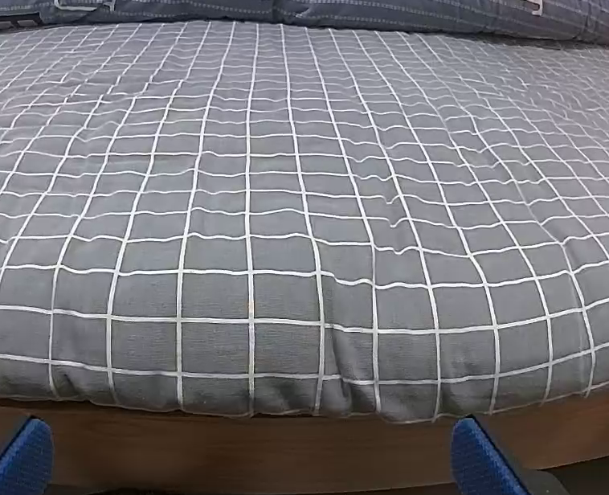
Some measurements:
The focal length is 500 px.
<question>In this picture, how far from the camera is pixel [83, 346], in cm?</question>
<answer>It's roughly 31.2 cm from the lens.</answer>
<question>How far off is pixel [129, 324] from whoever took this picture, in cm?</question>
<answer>31.9 cm, roughly.</answer>
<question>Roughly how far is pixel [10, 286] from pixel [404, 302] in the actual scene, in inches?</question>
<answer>Roughly 11.6 in in a straight line.</answer>
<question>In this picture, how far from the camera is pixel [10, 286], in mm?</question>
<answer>Approximately 322 mm.</answer>
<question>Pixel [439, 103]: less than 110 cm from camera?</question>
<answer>yes</answer>
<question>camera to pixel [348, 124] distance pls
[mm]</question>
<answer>Pixel [348, 124] sits about 565 mm away.</answer>
